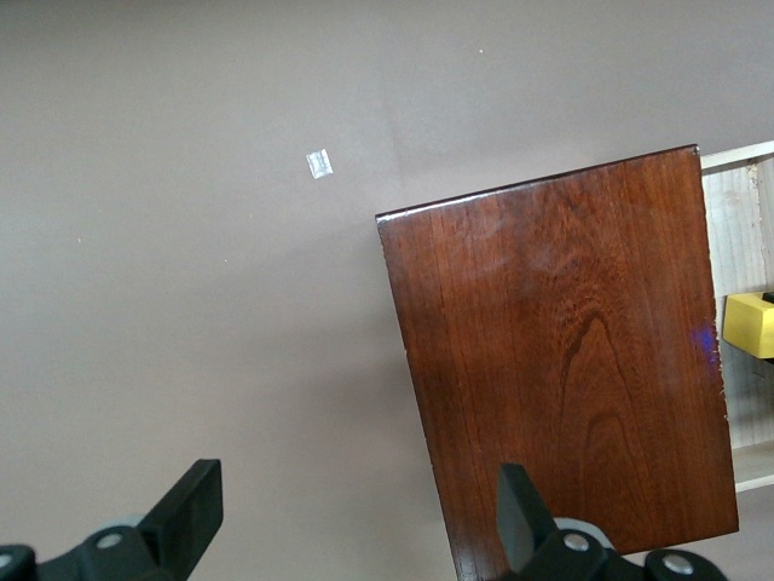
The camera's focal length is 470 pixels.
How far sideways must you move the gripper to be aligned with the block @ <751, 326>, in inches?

Roughly 13.7 in to the right for the block @ <751, 326>.

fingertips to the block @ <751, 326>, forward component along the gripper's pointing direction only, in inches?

10.8 in in the pointing direction.

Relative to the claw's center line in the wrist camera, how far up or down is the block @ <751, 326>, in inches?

It's 0.4 in up.

